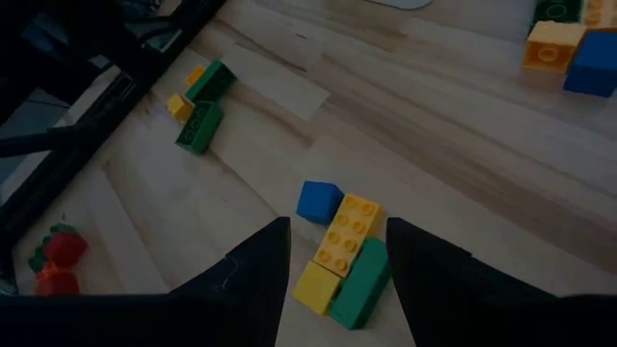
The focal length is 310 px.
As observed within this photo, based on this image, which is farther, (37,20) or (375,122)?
(37,20)

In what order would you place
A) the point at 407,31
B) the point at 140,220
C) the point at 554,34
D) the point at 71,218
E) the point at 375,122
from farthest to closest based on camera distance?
the point at 71,218
the point at 140,220
the point at 407,31
the point at 375,122
the point at 554,34

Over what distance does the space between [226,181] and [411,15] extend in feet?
0.90

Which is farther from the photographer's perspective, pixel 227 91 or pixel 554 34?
pixel 227 91

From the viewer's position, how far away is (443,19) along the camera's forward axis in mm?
319

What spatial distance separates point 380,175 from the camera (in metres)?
0.28

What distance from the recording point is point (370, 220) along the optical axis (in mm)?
247

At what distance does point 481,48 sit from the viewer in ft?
0.95

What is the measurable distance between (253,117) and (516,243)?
29.4 cm

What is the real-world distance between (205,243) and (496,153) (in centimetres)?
28.8

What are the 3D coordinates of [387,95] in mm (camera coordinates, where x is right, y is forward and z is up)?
(75, 312, 79)

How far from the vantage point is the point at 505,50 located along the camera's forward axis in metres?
0.28

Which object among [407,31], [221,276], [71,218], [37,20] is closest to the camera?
[221,276]

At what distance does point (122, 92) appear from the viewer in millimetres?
499

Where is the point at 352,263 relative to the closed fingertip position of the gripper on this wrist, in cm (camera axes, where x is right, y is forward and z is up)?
(2.0, 12.7, -4.8)

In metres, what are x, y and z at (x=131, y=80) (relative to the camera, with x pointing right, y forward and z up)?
(-0.290, 0.498, 0.152)

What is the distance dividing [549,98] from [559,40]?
0.140 feet

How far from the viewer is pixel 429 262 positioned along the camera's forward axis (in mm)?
74

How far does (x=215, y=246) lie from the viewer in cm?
32.7

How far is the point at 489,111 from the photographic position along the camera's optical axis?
262 mm

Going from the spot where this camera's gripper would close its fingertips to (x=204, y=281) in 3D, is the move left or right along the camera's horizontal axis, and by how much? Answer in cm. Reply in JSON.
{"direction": "left", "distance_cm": 3.2}

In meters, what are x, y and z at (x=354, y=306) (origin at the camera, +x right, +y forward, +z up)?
(0.029, 0.216, -0.091)

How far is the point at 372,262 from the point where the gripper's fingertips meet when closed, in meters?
0.13

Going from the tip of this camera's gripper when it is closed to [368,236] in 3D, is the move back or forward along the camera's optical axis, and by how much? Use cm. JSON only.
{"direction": "forward", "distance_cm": 14.2}

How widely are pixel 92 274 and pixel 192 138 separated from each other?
0.707ft

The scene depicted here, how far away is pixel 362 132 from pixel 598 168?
17.8 centimetres
